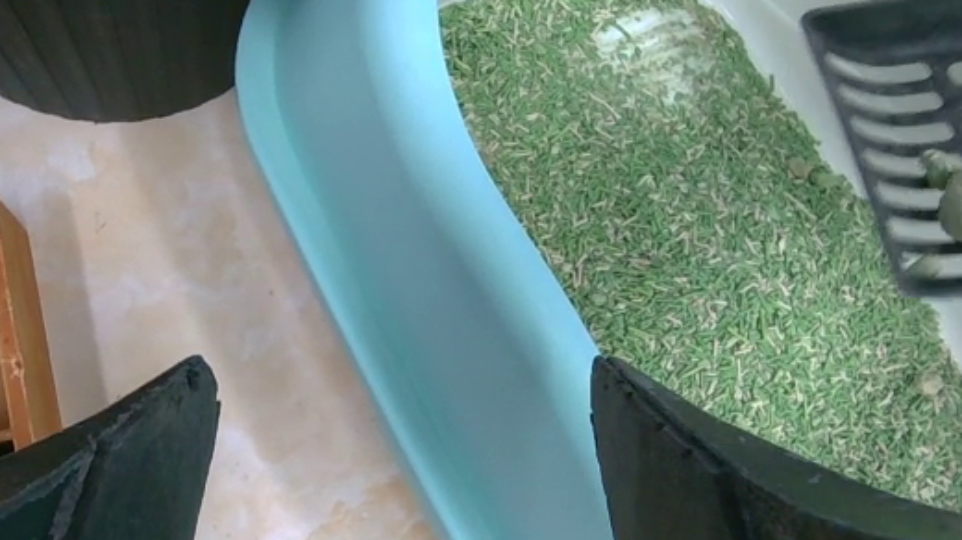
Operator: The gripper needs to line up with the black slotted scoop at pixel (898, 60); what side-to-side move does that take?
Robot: Right 6.2 inches
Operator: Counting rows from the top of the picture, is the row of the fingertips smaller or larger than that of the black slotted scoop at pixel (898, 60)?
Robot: Larger
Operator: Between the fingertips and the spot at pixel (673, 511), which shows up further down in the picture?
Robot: The spot at pixel (673, 511)
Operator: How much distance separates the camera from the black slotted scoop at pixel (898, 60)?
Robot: 9.0 inches
